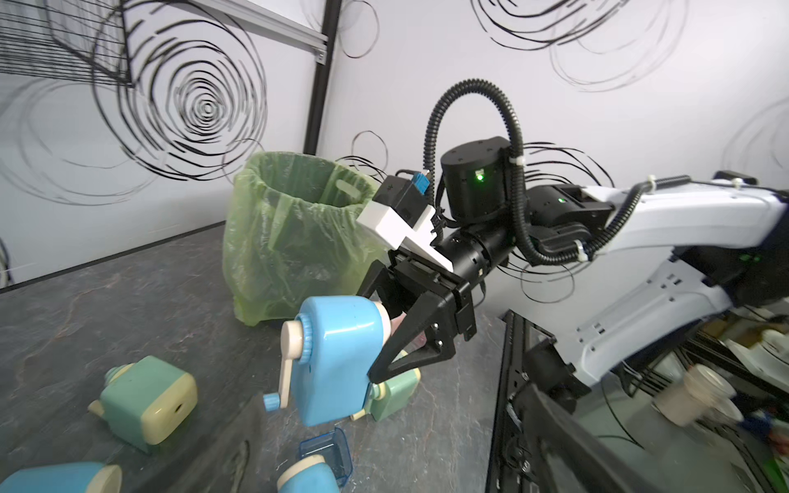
How far across, left or right, is the green bag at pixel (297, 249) from the jaws?
1: left 4.7 in
2: right 4.7 in
Answer: 1: left 4.7 in
What is the forward (approach-axis) distance from the jaw tips to the green bag?
1: 13.7 in
2: 7.0 in
3: 9.8 in
Answer: 3: 9.8 in
